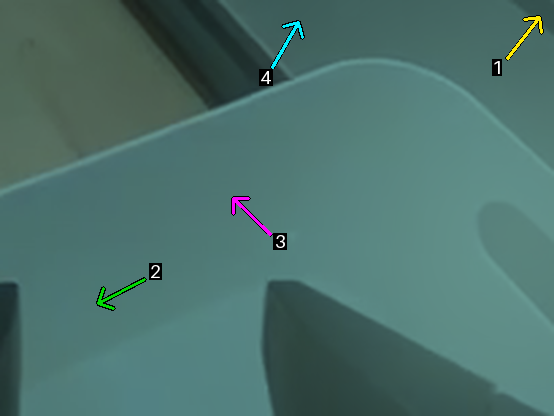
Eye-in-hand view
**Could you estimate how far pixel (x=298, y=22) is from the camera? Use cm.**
160.4

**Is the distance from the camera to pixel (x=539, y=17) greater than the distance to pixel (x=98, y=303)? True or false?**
true

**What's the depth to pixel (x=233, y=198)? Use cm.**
21.6

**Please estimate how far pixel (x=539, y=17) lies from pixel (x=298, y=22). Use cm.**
44.6

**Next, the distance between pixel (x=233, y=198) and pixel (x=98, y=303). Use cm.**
4.3

